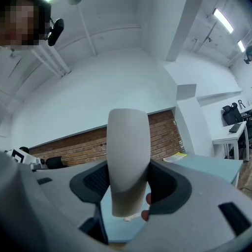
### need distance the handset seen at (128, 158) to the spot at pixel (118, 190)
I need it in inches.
2.1 in

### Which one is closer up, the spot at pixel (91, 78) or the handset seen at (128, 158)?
The handset seen at (128, 158)

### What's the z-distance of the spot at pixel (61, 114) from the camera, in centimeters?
98.8 cm

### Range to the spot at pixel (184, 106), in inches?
33.1 in

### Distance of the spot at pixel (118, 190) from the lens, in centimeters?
8.8 cm

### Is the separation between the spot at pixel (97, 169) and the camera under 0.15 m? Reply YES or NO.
YES

